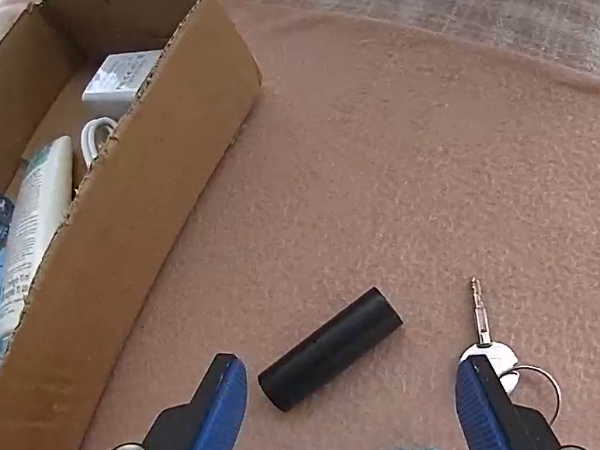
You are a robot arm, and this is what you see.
Going straight to the key at <483, 323> from the black cylinder at <332, 348>, does the wrist move toward the image's right or left side?
=> right
Pushing the black cylinder at <332, 348> away from the key at <483, 323>: left or right, camera view?
=> left
